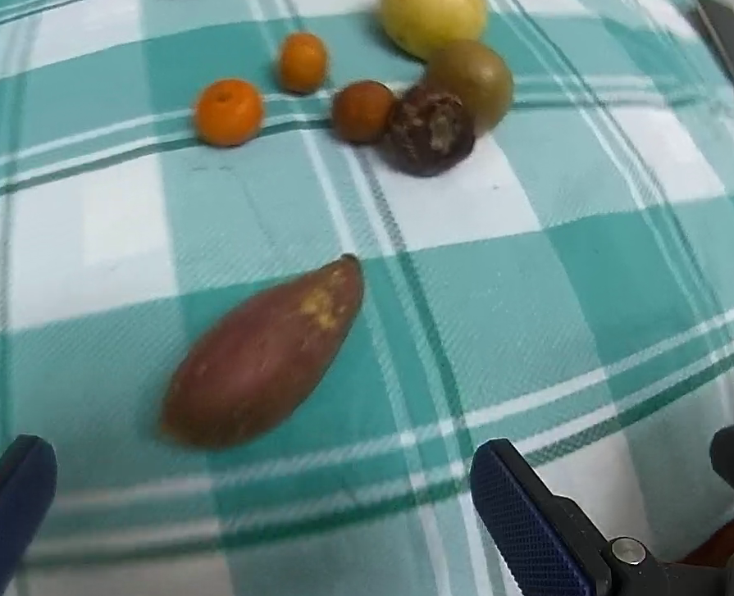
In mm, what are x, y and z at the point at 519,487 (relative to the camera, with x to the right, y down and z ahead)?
(32, 38, 95)

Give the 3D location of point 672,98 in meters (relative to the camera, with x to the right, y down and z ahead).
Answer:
(0.242, -0.146, 0.316)

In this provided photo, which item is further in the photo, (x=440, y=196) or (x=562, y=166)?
(x=562, y=166)

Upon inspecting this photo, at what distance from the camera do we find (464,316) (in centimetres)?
20.6

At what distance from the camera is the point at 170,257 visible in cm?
19.6

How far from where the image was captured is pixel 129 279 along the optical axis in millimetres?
189

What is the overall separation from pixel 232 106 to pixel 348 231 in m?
0.077

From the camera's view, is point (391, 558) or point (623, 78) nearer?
point (391, 558)

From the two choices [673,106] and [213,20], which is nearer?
[213,20]

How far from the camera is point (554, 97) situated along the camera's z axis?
0.927 ft

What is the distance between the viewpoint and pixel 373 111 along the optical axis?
218 millimetres

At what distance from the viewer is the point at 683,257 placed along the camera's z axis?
24.7 centimetres

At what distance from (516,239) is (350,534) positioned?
0.146 metres

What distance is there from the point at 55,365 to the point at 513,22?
35.2 cm

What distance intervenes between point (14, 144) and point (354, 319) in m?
0.198

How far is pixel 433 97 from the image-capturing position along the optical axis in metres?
0.209

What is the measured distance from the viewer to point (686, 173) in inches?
11.01

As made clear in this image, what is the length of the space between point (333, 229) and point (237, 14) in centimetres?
17.1

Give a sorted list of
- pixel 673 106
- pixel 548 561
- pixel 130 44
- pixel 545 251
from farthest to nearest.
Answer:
pixel 673 106, pixel 130 44, pixel 545 251, pixel 548 561

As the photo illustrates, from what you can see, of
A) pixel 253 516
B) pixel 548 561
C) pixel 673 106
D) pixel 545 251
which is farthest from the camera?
pixel 673 106

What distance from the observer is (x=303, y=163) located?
0.227 meters

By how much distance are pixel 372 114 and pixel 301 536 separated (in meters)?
0.176

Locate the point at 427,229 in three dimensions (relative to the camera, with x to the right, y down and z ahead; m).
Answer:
(0.027, -0.030, 0.222)
